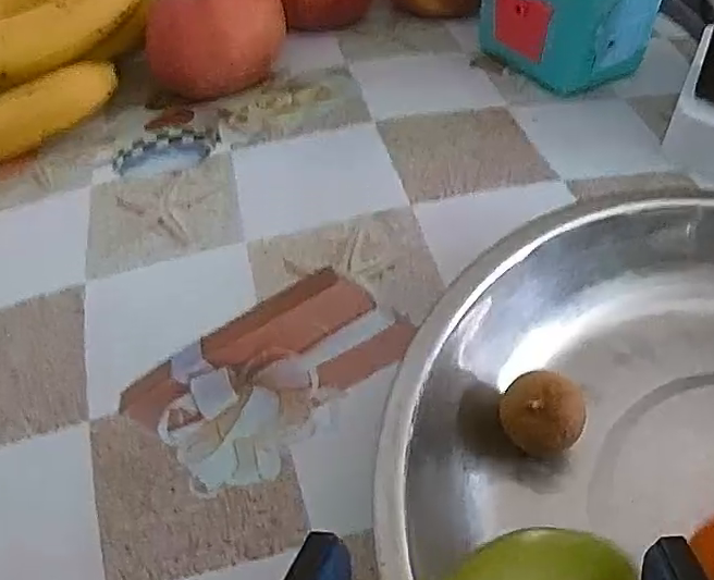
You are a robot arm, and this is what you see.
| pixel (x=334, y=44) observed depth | 37 cm |
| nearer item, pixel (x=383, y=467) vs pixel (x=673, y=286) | Pixel (x=383, y=467) |
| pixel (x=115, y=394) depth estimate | 22 cm |
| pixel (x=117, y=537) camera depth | 19 cm |
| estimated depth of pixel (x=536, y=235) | 21 cm |
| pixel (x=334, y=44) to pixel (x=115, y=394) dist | 24 cm |
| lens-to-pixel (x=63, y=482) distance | 20 cm |
